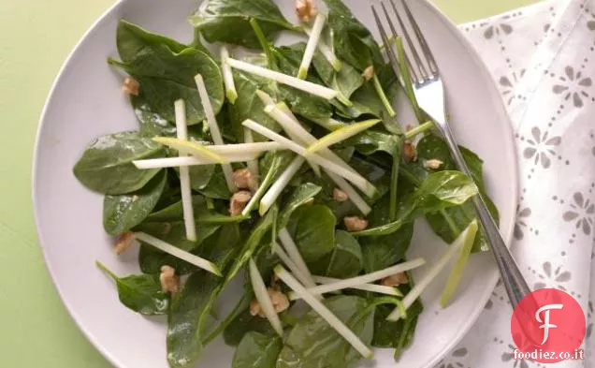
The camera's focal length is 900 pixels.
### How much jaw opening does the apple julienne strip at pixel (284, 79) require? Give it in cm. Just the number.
0.5

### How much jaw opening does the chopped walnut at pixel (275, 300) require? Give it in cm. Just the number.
1.4

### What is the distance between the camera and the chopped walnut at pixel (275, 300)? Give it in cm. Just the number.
48.8

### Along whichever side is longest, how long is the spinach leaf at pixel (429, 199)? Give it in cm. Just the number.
6.8

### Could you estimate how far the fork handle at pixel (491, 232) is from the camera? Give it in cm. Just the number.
49.1

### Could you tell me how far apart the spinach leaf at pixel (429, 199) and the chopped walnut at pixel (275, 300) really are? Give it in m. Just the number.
0.099

